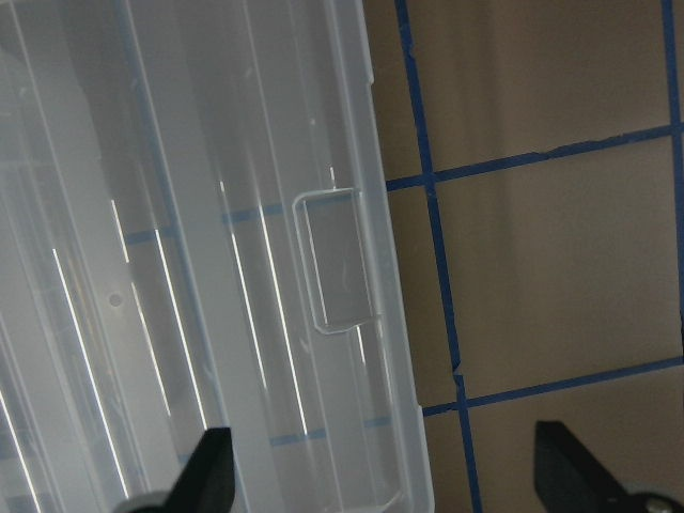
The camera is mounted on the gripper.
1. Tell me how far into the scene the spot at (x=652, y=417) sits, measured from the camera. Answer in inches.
21 inches or so.
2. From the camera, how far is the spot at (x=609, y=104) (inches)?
18 inches from the camera.
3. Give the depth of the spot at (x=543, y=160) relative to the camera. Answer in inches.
Depth: 18 inches.
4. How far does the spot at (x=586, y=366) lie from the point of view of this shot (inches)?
That's 20 inches.
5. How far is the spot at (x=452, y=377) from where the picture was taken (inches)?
Its depth is about 20 inches.
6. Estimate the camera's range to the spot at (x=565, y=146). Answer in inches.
It's about 18 inches away.
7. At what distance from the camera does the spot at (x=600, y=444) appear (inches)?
The depth is 21 inches.
